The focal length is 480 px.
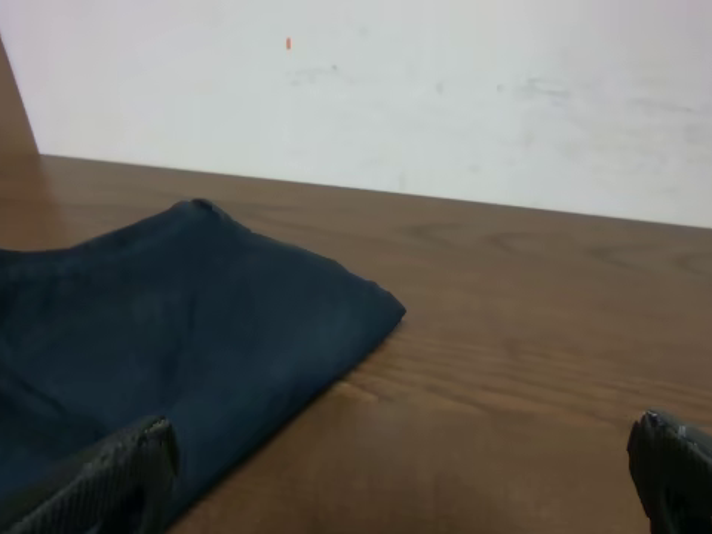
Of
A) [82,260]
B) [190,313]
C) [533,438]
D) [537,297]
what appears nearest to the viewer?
[533,438]

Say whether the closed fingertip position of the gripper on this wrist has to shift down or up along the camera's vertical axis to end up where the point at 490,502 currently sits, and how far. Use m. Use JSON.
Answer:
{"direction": "down", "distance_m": 0.095}

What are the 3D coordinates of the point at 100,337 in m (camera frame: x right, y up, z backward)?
(-0.157, -0.043, -0.313)

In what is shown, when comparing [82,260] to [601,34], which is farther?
[601,34]

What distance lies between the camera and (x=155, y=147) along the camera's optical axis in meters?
0.65

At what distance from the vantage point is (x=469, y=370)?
343 millimetres

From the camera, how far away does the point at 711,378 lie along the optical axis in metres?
0.34

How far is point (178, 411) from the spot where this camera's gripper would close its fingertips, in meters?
0.20

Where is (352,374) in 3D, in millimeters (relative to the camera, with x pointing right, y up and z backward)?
(-2, -75, -338)

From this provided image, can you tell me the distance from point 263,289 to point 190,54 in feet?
1.25

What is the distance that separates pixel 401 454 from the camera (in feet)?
0.93

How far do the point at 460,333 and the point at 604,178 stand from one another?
31.6 cm

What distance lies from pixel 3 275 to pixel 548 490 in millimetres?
378

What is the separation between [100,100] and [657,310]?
26.74 inches

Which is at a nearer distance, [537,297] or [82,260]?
[82,260]

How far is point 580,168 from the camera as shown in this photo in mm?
548

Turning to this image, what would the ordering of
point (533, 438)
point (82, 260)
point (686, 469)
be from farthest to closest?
point (82, 260)
point (533, 438)
point (686, 469)

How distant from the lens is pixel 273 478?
0.27m

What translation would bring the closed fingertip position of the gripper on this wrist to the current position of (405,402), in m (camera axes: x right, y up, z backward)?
(0.024, -0.056, -0.222)

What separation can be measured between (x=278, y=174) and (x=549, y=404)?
444 millimetres

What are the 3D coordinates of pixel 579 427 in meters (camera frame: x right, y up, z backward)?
(0.145, -0.105, -0.299)

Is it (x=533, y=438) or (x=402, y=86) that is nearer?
(x=533, y=438)

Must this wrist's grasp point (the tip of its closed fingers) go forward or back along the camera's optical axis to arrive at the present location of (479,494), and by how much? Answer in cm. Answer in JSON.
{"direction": "forward", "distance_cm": 16.6}

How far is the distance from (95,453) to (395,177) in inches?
21.54

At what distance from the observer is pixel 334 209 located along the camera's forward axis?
56.2 centimetres

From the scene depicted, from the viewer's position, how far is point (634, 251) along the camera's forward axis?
0.50m

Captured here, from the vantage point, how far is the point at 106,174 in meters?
0.63
